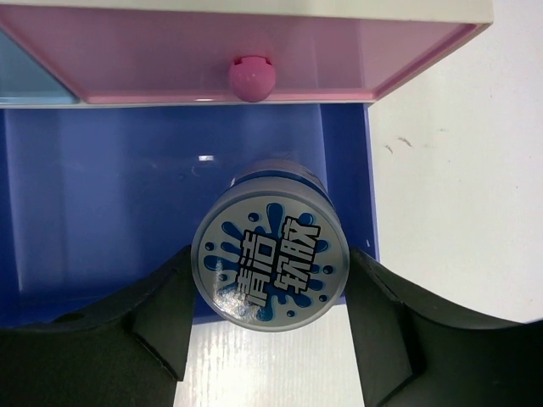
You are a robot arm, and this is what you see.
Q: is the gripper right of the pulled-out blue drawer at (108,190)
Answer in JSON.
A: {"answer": true}
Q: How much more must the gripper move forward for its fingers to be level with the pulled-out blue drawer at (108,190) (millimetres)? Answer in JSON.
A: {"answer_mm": 79}
